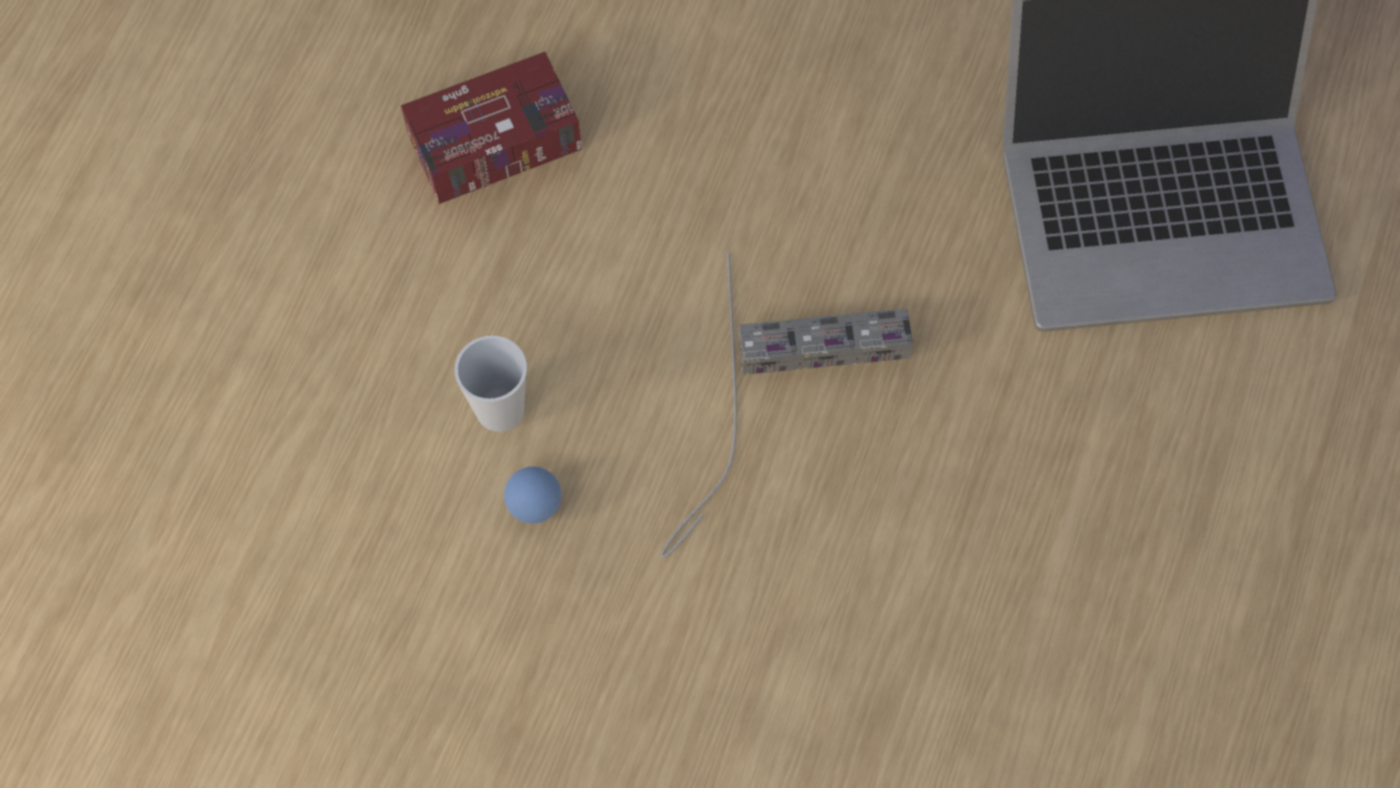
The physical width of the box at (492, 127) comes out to 0.11 m.
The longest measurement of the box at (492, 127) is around 0.17 m.
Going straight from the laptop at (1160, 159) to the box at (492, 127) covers 0.71 m.
